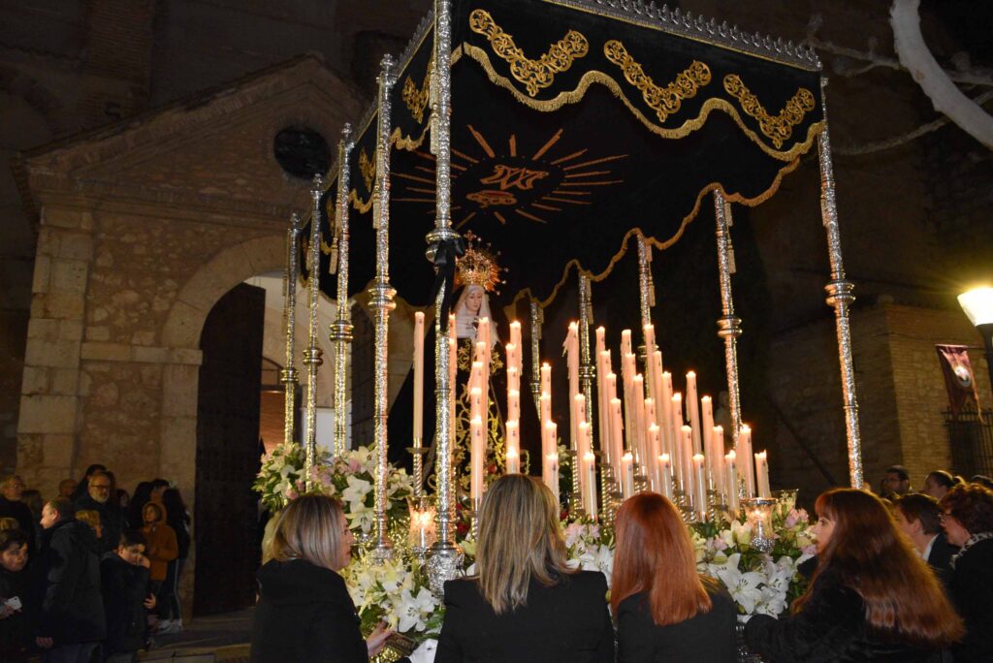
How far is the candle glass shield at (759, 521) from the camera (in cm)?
441.4
